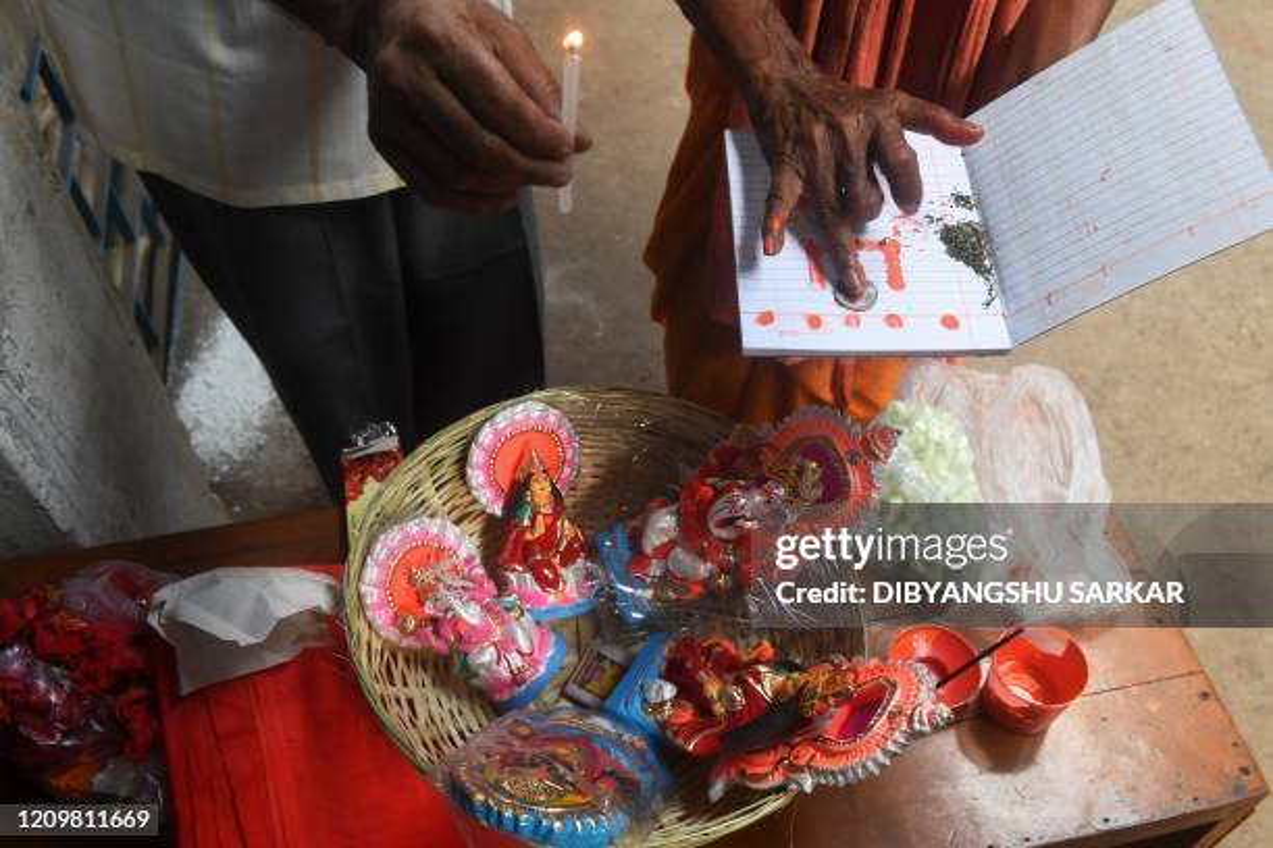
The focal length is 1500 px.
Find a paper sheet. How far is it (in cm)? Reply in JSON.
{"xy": [887, 258], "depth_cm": 93.2}
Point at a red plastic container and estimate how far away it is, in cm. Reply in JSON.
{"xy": [1034, 680], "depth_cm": 100.1}
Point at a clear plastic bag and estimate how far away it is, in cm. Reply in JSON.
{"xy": [1020, 431], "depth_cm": 107.5}
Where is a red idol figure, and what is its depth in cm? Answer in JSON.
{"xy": [543, 547], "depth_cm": 99.9}
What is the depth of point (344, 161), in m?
0.961
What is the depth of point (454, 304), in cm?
111.3
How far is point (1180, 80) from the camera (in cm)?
91.5
